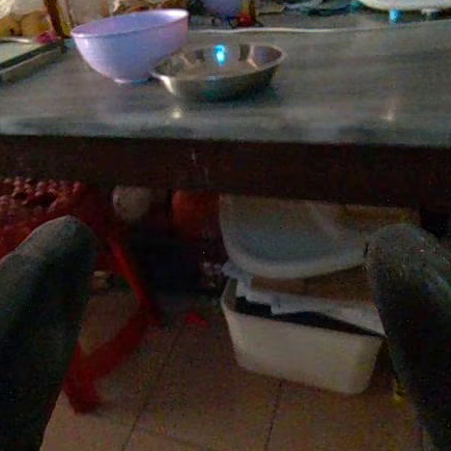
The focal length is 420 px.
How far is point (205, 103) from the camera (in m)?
0.40
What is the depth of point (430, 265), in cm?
7.8
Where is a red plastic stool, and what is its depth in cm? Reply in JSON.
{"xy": [2, 210], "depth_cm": 81.0}
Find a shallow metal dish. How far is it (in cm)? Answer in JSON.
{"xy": [191, 65], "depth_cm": 46.5}
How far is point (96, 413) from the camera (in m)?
1.06
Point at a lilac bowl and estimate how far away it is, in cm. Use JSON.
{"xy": [127, 45], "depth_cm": 44.0}
